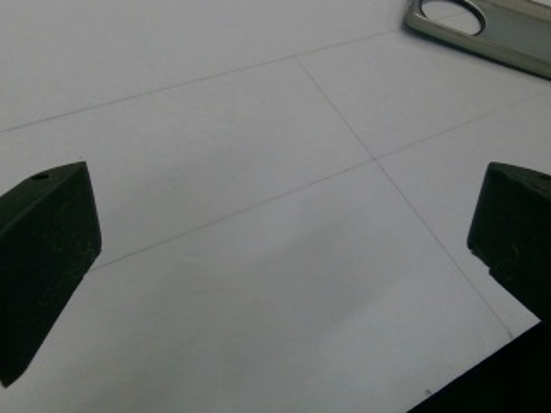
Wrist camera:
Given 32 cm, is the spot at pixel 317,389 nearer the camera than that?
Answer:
yes
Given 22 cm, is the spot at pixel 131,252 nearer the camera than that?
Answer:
yes
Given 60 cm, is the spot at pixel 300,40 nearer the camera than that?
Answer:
yes
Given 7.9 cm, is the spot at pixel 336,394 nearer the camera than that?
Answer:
no
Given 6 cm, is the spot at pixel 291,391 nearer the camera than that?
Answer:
no
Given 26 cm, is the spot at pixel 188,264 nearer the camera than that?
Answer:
yes
